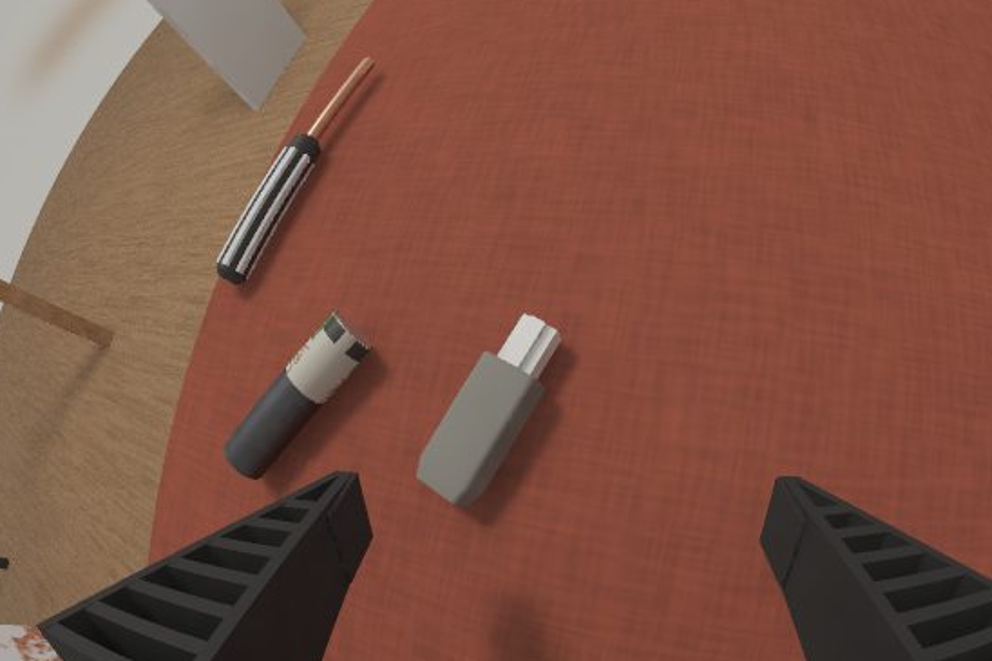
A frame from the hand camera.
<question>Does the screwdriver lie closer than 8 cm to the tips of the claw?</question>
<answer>nope</answer>
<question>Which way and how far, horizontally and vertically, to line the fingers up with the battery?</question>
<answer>left by 8.8 cm / up by 0.2 cm</answer>
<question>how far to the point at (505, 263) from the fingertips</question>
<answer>approximately 9.2 cm</answer>
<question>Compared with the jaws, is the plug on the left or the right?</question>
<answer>left</answer>
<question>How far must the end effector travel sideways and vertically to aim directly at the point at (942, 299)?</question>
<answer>right by 11.8 cm / up by 3.8 cm</answer>
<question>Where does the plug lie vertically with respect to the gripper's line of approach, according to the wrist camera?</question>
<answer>up by 0.4 cm</answer>
